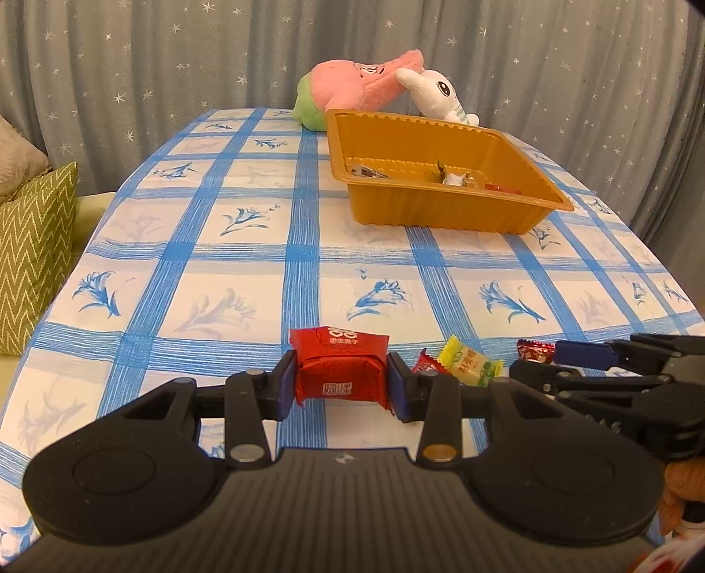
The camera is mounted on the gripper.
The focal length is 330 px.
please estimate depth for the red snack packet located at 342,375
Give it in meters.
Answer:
Approximately 0.133 meters.
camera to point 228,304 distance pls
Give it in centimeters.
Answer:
Roughly 23.0 centimeters.
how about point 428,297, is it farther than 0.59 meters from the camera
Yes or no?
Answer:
no
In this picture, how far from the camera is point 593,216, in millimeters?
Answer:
424 millimeters or so.
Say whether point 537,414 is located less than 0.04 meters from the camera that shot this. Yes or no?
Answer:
no
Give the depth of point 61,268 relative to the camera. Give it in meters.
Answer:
I'd estimate 0.568 meters.
